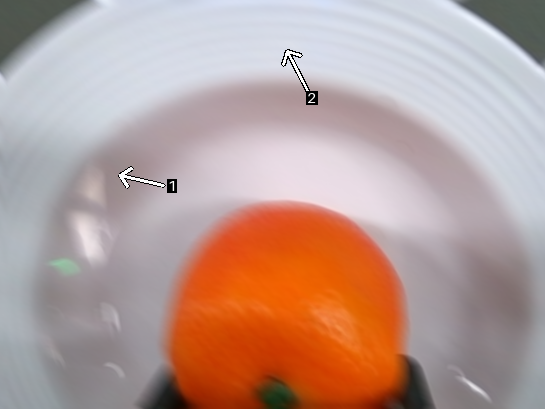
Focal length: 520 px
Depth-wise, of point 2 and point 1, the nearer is point 2.
